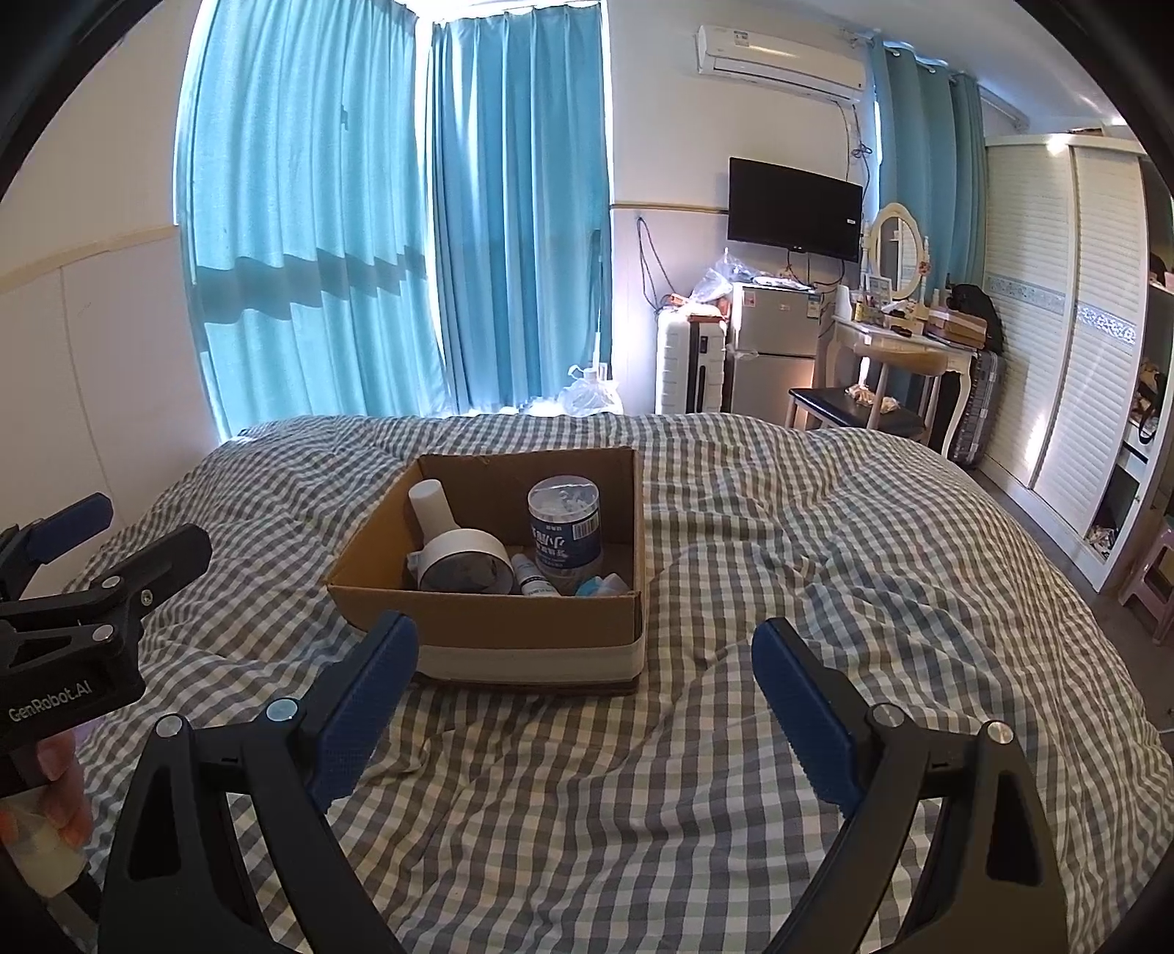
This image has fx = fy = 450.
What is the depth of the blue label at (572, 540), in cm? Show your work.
Physical size ~ 5.6 cm
Edge pixels: (535, 543), (601, 538)
Size in pixels = sqrt((601 - 535)**2 + (543 - 538)**2) = 66 px
Distance from the camera = focal length * physical size / size in pixels = 450 * 5.6 / 66 = 38.2 cm
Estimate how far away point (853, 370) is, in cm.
183.3
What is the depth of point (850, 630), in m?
0.289
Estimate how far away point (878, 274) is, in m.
1.789
